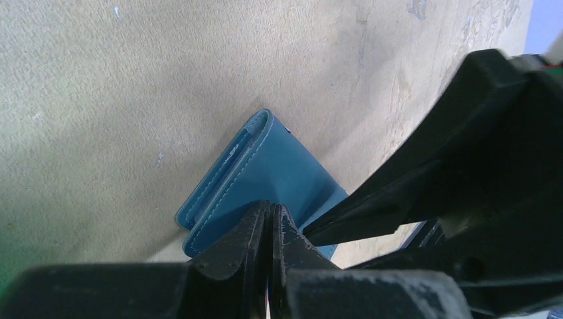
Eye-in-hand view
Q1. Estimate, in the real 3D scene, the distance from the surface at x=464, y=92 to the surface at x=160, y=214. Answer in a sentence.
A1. Between the surface at x=464, y=92 and the surface at x=160, y=214, the distance is 5.4 in.

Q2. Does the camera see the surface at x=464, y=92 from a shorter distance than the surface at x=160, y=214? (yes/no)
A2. yes

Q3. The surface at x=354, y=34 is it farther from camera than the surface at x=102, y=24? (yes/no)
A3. yes

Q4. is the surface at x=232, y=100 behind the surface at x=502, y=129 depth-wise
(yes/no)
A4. yes

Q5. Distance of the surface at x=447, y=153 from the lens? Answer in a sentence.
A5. The camera sees the surface at x=447, y=153 at a depth of 4.4 in.

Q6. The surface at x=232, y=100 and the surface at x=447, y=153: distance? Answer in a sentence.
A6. The distance separating the surface at x=232, y=100 and the surface at x=447, y=153 is roughly 3.9 in.

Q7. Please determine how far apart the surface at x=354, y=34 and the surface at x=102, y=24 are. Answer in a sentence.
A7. The vector from the surface at x=354, y=34 to the surface at x=102, y=24 has a length of 5.8 in.

